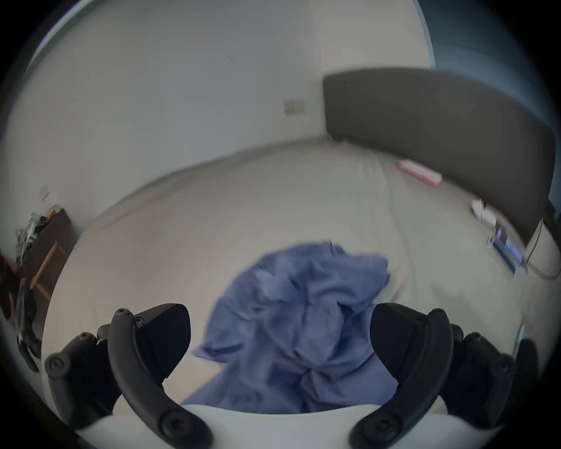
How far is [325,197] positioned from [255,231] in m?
0.241

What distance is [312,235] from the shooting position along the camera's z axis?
0.372m

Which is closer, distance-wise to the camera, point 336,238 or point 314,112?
point 336,238

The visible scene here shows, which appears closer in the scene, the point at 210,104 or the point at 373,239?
the point at 373,239

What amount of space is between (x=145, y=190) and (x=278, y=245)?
1024 millimetres

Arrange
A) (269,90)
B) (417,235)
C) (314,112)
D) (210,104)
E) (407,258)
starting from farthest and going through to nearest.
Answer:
(314,112) → (269,90) → (210,104) → (417,235) → (407,258)

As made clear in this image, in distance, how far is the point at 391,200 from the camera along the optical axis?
44.4 cm

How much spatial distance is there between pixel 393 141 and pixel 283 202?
735 millimetres

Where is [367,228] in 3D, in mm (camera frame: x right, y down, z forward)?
(210, 7, 367)

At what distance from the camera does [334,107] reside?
0.924 metres

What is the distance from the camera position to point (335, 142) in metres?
1.069

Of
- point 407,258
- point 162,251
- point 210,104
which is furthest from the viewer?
point 210,104

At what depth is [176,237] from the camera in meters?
0.424

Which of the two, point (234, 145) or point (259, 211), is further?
point (234, 145)

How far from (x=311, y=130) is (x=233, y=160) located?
2.213ft

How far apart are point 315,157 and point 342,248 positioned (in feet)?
2.060

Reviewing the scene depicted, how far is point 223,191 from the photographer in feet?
2.002

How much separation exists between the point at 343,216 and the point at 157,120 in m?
1.105

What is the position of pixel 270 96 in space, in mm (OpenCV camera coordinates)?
(-70, -865, 898)

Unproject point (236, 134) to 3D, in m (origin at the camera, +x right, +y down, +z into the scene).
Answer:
(-0.291, -0.591, 0.958)

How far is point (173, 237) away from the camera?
424 mm

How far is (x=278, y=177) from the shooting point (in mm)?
641

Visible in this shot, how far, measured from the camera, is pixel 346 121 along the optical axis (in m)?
0.903
